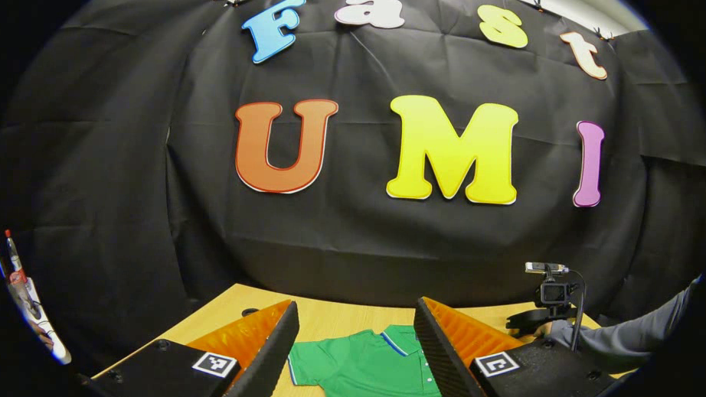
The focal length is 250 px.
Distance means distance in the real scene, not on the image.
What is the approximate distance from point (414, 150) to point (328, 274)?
436 millimetres

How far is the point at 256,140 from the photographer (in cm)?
67.7

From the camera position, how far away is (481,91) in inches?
22.02

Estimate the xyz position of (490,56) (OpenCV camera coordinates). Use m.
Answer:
(0.426, -0.513, 0.556)

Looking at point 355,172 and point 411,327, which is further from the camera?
point 355,172

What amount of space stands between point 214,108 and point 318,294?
0.762 meters

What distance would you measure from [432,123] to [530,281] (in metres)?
0.606

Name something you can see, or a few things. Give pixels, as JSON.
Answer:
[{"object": "grey sleeve", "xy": [619, 342]}]

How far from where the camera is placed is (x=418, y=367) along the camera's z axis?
0.341m

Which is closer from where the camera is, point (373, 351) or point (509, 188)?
point (373, 351)

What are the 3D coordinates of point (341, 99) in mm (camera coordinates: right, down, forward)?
(-35, -315, 637)

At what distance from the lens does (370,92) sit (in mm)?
618

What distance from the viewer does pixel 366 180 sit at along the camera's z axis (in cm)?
61.4

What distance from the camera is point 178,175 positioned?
0.672 m

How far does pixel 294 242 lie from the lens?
0.648m

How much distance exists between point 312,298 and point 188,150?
2.199 feet

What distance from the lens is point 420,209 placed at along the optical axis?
1.913 ft

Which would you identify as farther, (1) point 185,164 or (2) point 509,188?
(1) point 185,164
